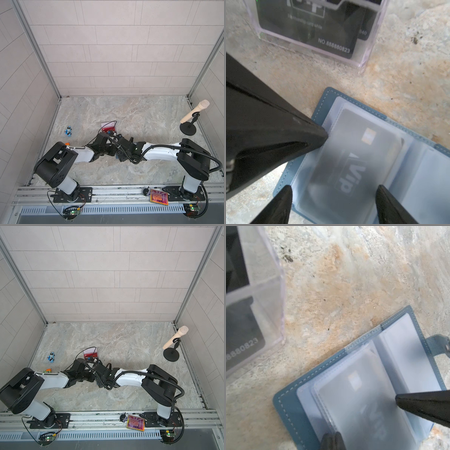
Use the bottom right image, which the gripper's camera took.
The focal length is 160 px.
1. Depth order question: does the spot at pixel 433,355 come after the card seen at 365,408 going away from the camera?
yes
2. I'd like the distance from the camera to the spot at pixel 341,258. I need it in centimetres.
That's 14.0 cm.
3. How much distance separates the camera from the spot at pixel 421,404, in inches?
Close to 4.0 in.
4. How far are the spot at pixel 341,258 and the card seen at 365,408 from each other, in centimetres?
11.4 cm
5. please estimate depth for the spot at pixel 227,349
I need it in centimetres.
6.7 cm or so.
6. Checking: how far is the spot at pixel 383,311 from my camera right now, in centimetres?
About 15.6 cm.
